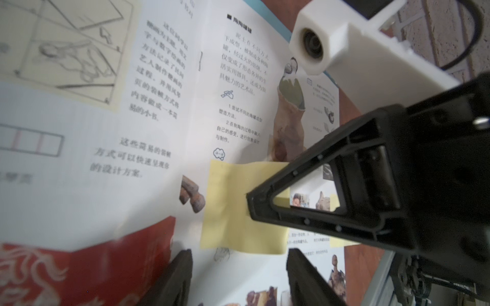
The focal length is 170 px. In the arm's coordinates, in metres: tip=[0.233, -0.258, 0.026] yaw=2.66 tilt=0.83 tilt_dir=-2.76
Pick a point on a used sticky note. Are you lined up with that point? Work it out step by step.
Used sticky note: at (231, 212)
Spot straight below the gripper: (230, 243)
Error right in the image ≈ 0.001 m
Error up in the image ≈ 0.018 m
Image right, in the arm's axes = (cos(yaw), sin(yaw)) = (cos(2.66), sin(2.66)) = (-0.886, 0.463)
Image up, in the arm's axes = (-sin(yaw), cos(yaw)) = (-0.463, -0.886)
Move = error right * image right + error up * image up = 0.001 * (-0.886, 0.463) + 0.018 * (-0.463, -0.886) = (-0.009, -0.015) m
Target = tip + move = (0.233, -0.258) + (-0.009, -0.015) = (0.224, -0.273) m
Length of the move = sqrt((-0.009)^2 + (-0.015)^2) = 0.017 m
Lined up (within 0.02 m)? 0.017 < 0.02, so yes
